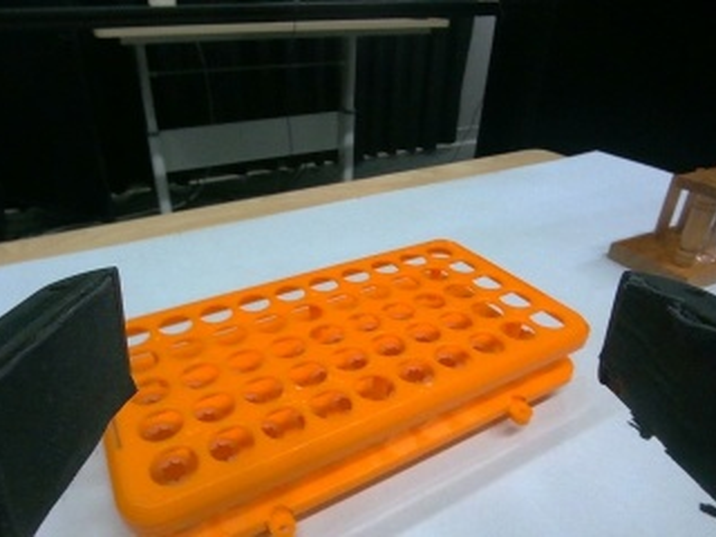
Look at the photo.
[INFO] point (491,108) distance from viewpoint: 1.61 m
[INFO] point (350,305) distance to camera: 0.28 m
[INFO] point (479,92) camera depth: 2.74 m
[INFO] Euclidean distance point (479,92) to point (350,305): 2.73 m
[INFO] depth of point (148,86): 1.49 m
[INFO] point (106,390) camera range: 0.08 m
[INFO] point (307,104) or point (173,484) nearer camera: Point (173,484)
